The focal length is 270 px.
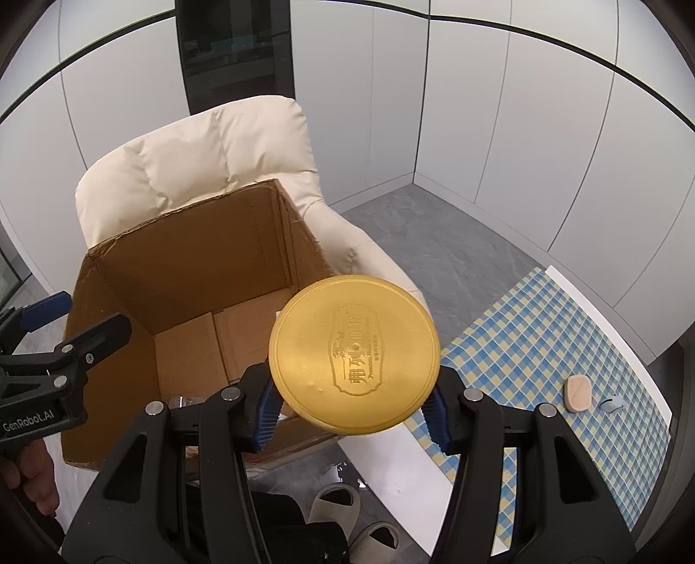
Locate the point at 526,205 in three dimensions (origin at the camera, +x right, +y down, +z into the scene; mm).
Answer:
(838, -320, 1027)

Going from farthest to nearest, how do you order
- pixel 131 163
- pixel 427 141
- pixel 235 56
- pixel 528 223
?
pixel 427 141
pixel 528 223
pixel 235 56
pixel 131 163

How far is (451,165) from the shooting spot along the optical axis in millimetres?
1272

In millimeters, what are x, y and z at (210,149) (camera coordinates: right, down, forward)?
(-267, -241, 430)

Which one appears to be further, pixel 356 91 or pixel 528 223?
pixel 528 223

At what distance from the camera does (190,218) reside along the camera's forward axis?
29.3 centimetres

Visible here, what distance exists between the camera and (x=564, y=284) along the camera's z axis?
429 millimetres

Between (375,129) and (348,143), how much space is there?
0.547ft

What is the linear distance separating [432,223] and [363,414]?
1.328 m

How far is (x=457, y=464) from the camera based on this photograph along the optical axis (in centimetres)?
24.1

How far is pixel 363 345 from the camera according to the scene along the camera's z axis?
0.085 m

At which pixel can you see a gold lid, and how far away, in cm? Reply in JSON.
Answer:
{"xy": [354, 354], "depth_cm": 8.3}

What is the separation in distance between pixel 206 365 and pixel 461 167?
138.1 centimetres

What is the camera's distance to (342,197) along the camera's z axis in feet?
4.221

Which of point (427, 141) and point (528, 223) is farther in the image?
point (427, 141)

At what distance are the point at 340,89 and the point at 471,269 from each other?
0.934m

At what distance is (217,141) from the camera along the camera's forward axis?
43.3cm

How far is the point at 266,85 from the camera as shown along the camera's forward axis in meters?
0.700
